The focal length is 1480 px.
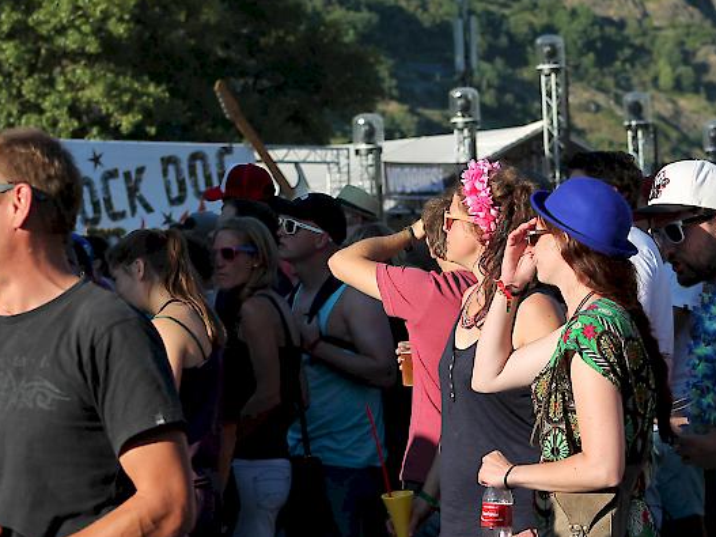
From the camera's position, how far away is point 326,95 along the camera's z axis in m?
35.7

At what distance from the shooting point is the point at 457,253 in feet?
14.5

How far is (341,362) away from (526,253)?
204 centimetres

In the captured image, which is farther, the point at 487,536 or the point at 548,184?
the point at 548,184

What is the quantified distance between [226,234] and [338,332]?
0.65 metres

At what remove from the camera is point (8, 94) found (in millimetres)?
28338

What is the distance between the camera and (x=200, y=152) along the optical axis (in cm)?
1355

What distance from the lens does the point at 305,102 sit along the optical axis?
35573 millimetres

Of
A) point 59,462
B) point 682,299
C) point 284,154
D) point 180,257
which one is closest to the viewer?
point 59,462

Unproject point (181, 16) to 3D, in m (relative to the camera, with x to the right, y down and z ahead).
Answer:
(-3.55, -5.05, 29.84)

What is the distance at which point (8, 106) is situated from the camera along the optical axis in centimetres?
2821

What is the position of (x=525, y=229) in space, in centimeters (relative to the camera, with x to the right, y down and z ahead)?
(40, -9, 354)

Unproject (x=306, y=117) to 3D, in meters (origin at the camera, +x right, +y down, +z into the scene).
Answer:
(-1.24, -3.63, 35.67)

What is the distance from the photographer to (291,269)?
6.80 meters

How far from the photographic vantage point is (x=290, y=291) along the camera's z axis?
644 centimetres

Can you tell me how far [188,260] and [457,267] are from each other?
851mm

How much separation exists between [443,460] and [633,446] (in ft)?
3.10

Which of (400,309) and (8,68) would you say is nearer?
(400,309)

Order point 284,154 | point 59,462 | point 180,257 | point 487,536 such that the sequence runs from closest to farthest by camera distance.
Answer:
1. point 59,462
2. point 487,536
3. point 180,257
4. point 284,154

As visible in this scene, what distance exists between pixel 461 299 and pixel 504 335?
0.80 meters

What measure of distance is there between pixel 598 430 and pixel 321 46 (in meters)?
33.4

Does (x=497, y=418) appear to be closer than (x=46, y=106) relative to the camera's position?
Yes

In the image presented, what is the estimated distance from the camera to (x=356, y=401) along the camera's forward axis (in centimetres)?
573
